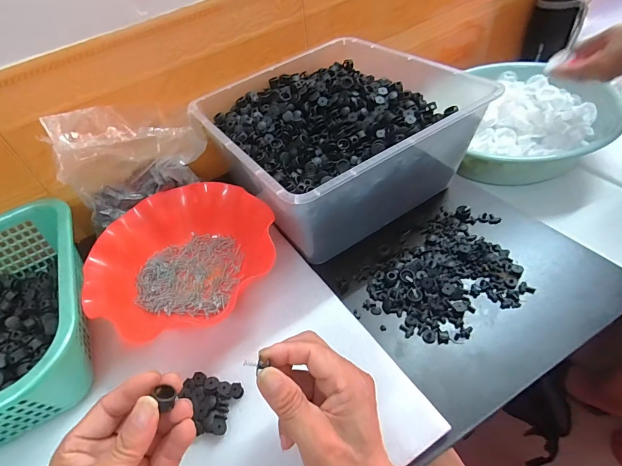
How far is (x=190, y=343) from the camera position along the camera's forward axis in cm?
38.4

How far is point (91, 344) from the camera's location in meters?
0.374

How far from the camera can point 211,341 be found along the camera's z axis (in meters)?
0.388

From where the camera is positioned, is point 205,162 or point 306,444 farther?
point 205,162

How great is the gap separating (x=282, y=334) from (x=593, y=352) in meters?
0.933

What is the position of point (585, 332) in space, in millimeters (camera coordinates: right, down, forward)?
(267, 99, 384)

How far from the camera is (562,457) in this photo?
1.024m

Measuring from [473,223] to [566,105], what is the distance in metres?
0.378

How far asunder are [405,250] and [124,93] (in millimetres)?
429

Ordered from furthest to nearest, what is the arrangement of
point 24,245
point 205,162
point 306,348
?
point 205,162
point 24,245
point 306,348

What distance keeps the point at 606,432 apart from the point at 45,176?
1.356m

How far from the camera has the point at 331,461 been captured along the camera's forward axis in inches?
9.21

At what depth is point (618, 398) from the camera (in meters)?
0.975

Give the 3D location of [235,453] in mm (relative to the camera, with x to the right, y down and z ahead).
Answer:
(-69, 198, 315)

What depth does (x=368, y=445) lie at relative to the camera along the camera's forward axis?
244mm

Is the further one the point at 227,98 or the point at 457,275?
the point at 227,98

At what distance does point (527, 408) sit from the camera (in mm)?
774

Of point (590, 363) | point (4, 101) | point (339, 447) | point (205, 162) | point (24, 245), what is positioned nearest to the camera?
point (339, 447)

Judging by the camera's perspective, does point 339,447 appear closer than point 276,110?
Yes

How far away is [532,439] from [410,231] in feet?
2.542

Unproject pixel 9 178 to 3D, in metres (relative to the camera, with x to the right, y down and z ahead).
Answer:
(-0.409, -0.075, 0.443)

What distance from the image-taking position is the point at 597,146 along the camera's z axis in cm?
60.8

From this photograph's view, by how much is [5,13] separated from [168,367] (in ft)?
3.635
